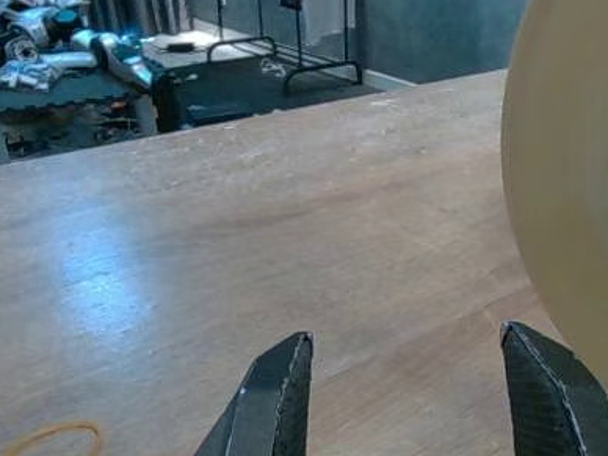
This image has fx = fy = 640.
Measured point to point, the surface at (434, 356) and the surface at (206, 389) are 10.8 cm apart.
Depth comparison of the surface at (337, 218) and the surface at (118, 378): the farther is the surface at (337, 218).
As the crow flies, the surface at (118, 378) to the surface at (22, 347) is 6.1 cm.
